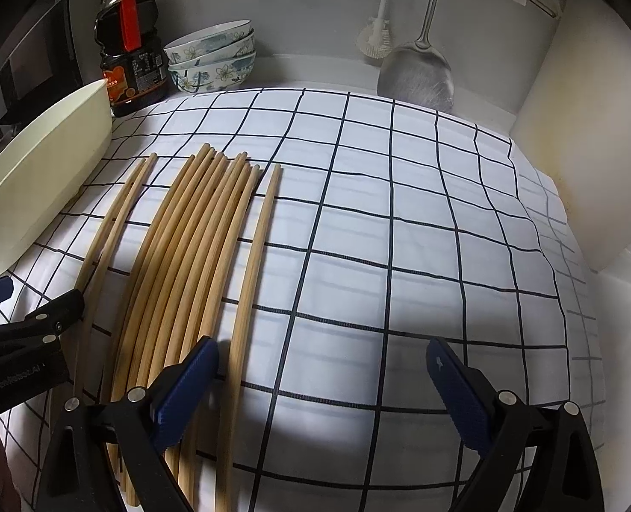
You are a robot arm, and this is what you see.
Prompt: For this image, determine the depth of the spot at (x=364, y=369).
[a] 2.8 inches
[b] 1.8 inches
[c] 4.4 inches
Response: c

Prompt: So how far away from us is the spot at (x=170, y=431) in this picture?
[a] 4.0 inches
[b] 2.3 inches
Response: b

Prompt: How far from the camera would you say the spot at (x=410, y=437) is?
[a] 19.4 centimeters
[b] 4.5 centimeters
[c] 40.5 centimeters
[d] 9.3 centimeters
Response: d

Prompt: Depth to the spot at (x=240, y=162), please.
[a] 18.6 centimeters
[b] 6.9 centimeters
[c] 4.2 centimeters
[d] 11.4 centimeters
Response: a

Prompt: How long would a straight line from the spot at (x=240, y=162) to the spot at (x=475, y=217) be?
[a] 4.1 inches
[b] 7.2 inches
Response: b

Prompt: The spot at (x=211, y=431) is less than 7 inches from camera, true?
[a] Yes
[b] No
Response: a

